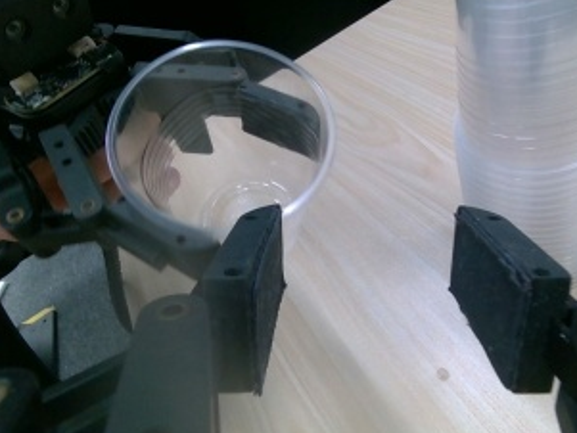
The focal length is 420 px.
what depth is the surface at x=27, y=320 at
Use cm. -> 161.7
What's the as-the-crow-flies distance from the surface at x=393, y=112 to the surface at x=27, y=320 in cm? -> 168.8
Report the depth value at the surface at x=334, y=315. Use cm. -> 25.8
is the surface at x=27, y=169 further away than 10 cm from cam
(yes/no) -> Yes.
